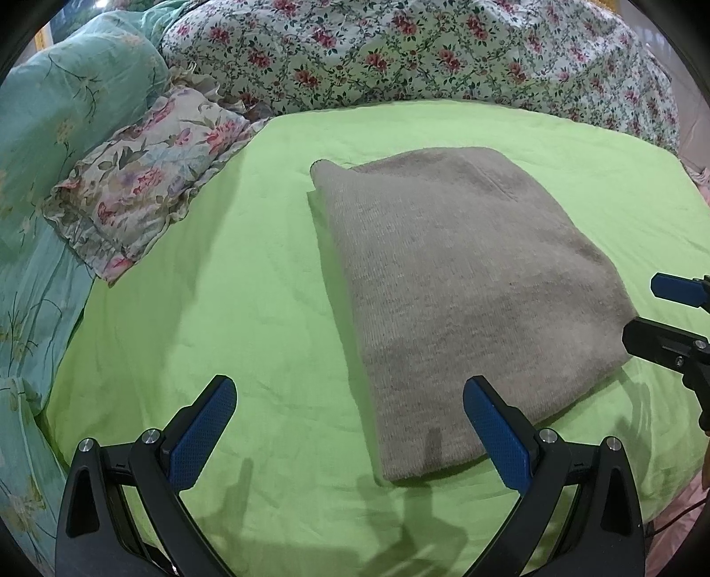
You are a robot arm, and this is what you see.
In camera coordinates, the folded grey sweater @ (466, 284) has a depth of 0.166 metres.
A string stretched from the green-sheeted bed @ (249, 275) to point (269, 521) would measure 0.230 metres.
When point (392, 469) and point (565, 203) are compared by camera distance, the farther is point (565, 203).
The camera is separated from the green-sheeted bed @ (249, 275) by 0.272 metres.
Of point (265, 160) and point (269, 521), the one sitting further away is point (265, 160).
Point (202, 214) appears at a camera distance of 0.360 metres.
